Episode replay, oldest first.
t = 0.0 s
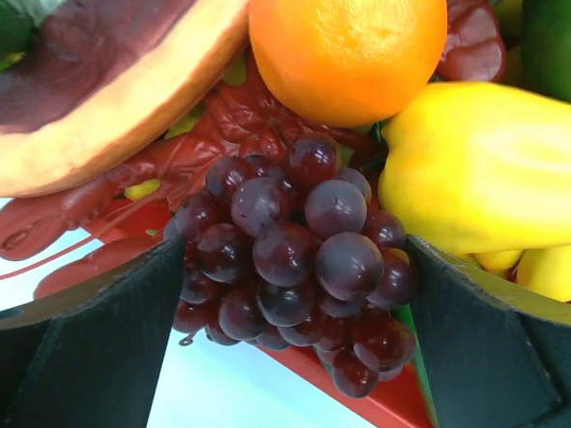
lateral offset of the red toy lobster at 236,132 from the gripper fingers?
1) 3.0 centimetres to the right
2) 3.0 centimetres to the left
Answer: 2)
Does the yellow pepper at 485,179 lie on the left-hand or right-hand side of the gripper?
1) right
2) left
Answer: 1)
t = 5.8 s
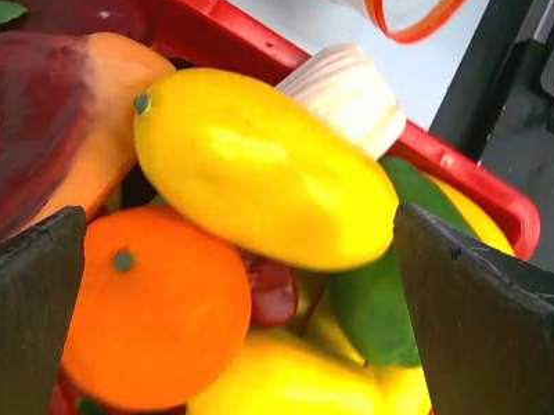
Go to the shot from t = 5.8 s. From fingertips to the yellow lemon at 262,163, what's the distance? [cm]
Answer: 2.3 centimetres.
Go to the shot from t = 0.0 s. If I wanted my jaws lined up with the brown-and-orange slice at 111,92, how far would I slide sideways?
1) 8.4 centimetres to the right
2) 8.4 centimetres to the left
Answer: 2)
